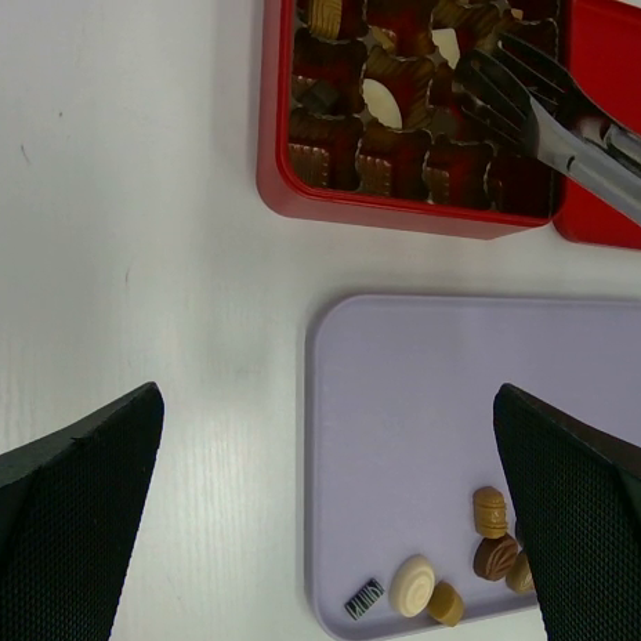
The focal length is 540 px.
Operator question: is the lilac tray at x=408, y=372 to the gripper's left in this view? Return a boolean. false
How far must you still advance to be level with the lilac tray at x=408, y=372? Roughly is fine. approximately 5 in
